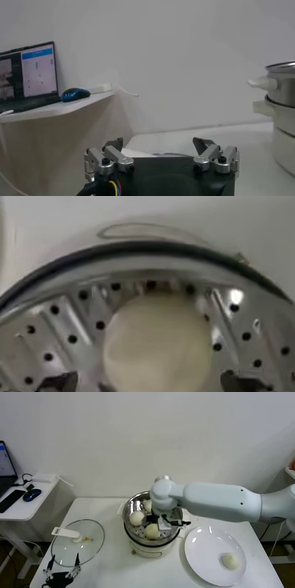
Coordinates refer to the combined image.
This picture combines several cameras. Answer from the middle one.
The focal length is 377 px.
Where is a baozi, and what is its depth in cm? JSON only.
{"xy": [157, 347], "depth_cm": 23.0}
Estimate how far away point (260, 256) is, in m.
0.416
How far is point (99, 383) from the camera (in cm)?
28.3
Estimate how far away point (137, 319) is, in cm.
24.0
